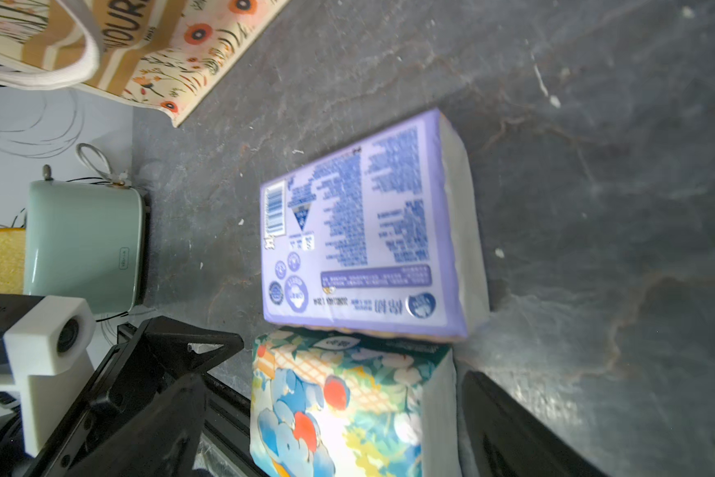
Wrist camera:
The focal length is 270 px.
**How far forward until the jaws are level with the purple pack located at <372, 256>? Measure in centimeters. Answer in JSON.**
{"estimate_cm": 5.7}

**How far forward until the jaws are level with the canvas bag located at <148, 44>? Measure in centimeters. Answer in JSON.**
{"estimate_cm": 29.0}

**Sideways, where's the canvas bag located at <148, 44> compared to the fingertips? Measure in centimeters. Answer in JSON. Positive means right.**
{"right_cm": -20.5}

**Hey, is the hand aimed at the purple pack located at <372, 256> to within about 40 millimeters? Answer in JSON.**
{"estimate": true}

